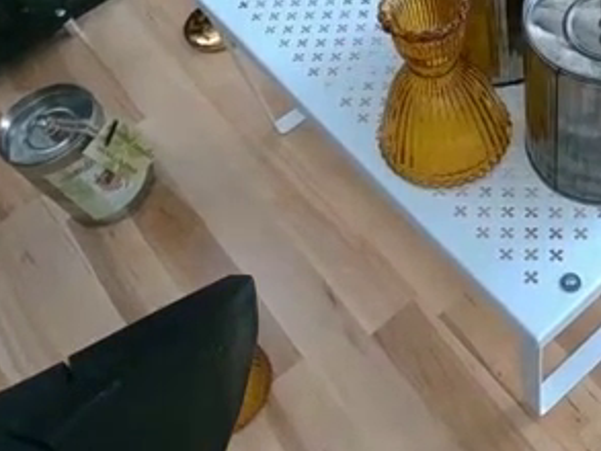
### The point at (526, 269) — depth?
11.5 inches

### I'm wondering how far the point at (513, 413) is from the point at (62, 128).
14.7 inches

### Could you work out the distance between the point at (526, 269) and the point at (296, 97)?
6.6 inches

